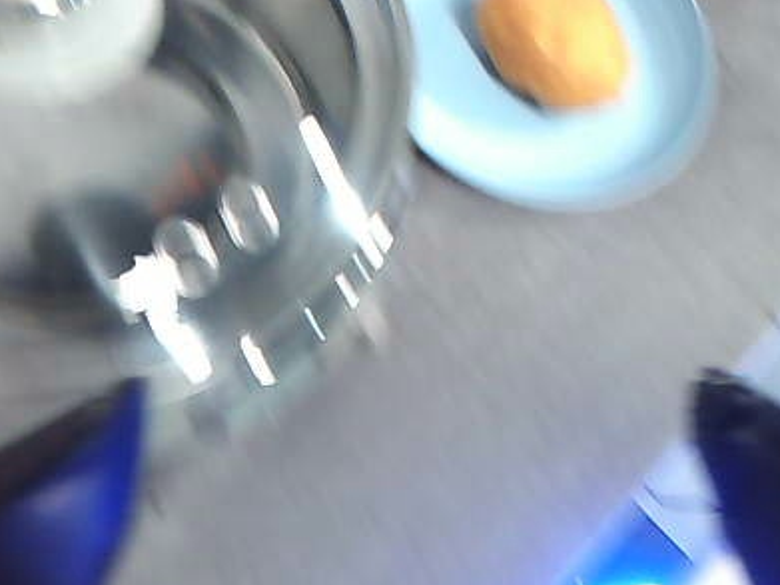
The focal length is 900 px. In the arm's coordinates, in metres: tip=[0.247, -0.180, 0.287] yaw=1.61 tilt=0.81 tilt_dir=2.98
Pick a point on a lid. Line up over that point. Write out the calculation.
Lid: pixel (70, 76)
Going straight down, the gripper lands at: (292, 554)
Gap right in the picture ≈ -0.081 m
Gap up in the picture ≈ 0.115 m
Picture right, in the arm's axes = (cos(yaw), sin(yaw)) = (cos(1.61), sin(1.61)) = (-0.039, 0.999)
Picture up, in the arm's axes = (-sin(yaw), cos(yaw)) = (-0.999, -0.039)
Move = gap right * picture right + gap up * picture up = -0.081 * (-0.039, 0.999) + 0.115 * (-0.999, -0.039) = (-0.112, -0.085) m
New position = tip + move = (0.247, -0.180) + (-0.112, -0.085) = (0.135, -0.265) m
Distance to move = sqrt((-0.112)^2 + (-0.085)^2) = 0.141 m
Lined up to begin with (within 0.02 m)? 0.141 >= 0.02, so no
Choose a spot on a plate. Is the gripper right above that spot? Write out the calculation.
Plate: pixel (649, 118)
Going straight down, the gripper lands at: (292, 554)
Gap right in the picture ≈ 0.183 m
Gap up in the picture ≈ 0.227 m
Picture right, in the arm's axes = (cos(yaw), sin(yaw)) = (cos(1.61), sin(1.61)) = (-0.039, 0.999)
Picture up, in the arm's axes = (-sin(yaw), cos(yaw)) = (-0.999, -0.039)
Move = gap right * picture right + gap up * picture up = 0.183 * (-0.039, 0.999) + 0.227 * (-0.999, -0.039) = (-0.234, 0.174) m
New position = tip + move = (0.247, -0.180) + (-0.234, 0.174) = (0.013, -0.006) m
Distance to move = sqrt((-0.234)^2 + 0.174^2) = 0.292 m
Lined up (within 0.02 m)? 0.292 >= 0.02, so no
